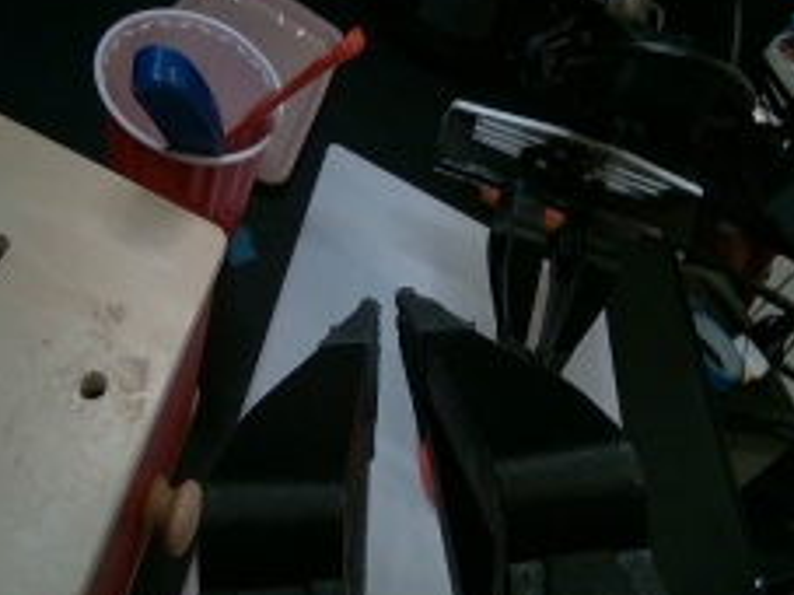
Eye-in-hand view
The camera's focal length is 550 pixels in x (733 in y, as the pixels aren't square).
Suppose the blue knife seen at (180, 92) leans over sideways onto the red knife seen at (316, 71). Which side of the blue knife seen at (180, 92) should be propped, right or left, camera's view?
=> right
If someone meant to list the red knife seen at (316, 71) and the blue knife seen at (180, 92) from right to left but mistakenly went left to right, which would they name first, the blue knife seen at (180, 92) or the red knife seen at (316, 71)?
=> the blue knife
